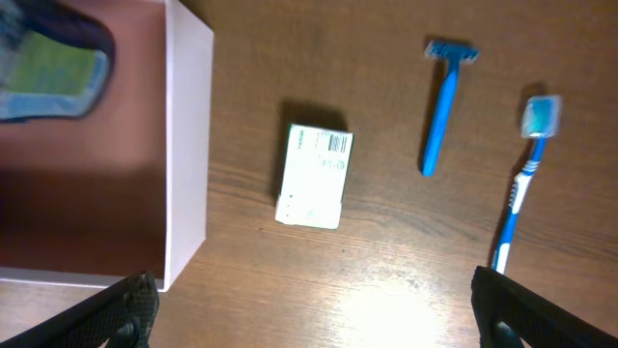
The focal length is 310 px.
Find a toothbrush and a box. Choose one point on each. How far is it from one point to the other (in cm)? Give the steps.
Toothbrush: pixel (542, 115), depth ≈ 27.4 cm
Box: pixel (319, 151), depth ≈ 26.1 cm
Difference across the image ≈ 20.0 cm
Depth difference = 27.4 − 26.1 = 1.3 cm
Total distance = √(difference across the image² + depth difference²) = √(20.0² + 1.3²) = 20.0 cm
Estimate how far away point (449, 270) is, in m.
0.317
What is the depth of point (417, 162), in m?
0.294
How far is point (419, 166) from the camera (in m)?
0.294
